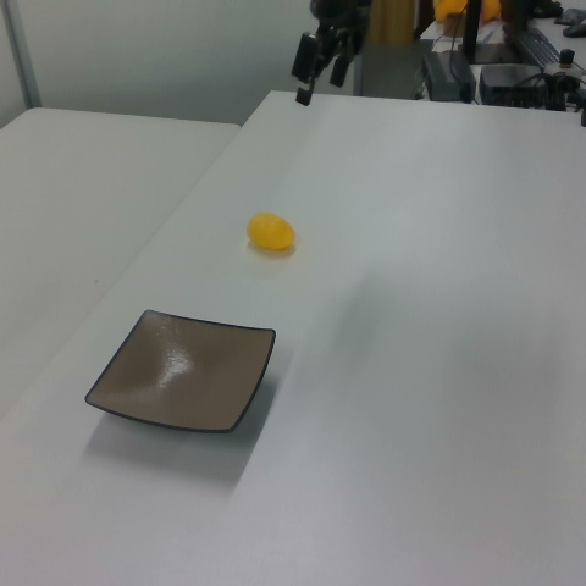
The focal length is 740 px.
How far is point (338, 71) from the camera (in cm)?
112.0
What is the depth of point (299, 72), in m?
1.027
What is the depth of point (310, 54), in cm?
100.3
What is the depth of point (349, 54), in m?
1.077
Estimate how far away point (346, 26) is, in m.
0.998
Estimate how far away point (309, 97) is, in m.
1.062
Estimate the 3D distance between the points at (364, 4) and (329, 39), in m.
0.064
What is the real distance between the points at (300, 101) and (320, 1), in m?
0.139
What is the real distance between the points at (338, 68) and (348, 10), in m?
0.139
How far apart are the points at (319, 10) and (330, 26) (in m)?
0.027
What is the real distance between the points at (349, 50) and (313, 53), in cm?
9.6
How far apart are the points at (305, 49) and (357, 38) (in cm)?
13.0
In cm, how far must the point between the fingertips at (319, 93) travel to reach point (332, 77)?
4.6
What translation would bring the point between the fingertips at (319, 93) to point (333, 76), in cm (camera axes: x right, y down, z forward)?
2.5, -3.2, 2.2
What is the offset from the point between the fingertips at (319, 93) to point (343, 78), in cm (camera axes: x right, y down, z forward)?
3.8, -2.6, 1.4
